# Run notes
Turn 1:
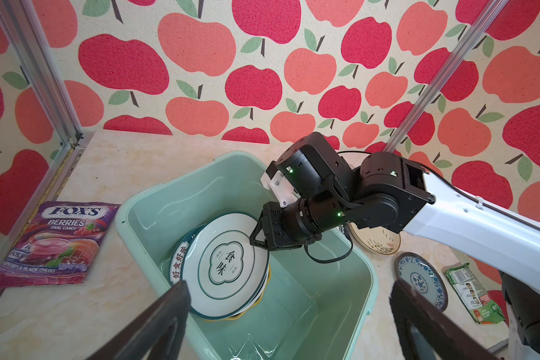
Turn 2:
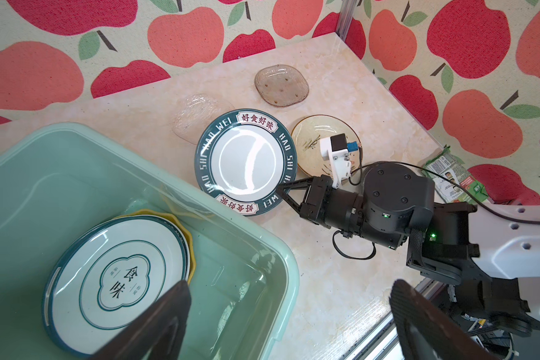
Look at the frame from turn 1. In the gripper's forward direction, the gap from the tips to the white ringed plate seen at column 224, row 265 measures 0.243 m.
